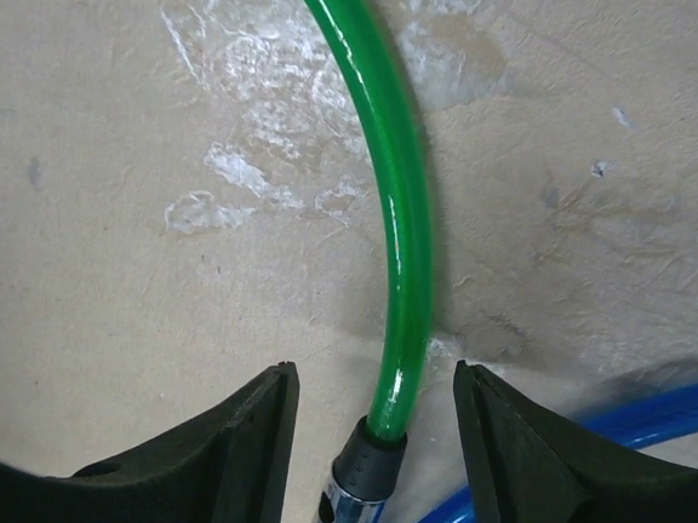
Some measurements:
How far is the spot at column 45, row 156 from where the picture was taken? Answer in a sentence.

Looking through the camera, the spot at column 45, row 156 is about 7.3 in away.

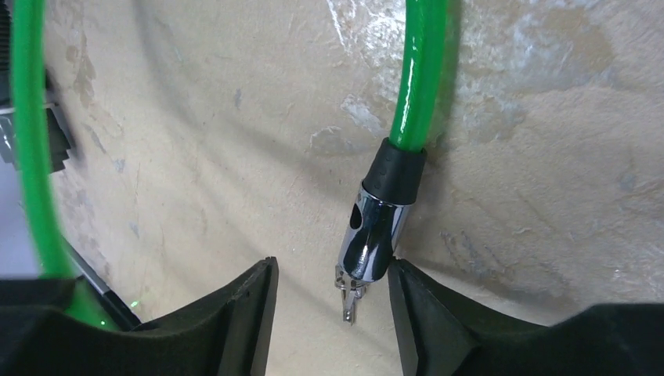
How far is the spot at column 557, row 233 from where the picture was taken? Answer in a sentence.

Looking through the camera, the spot at column 557, row 233 is about 4.6 in away.

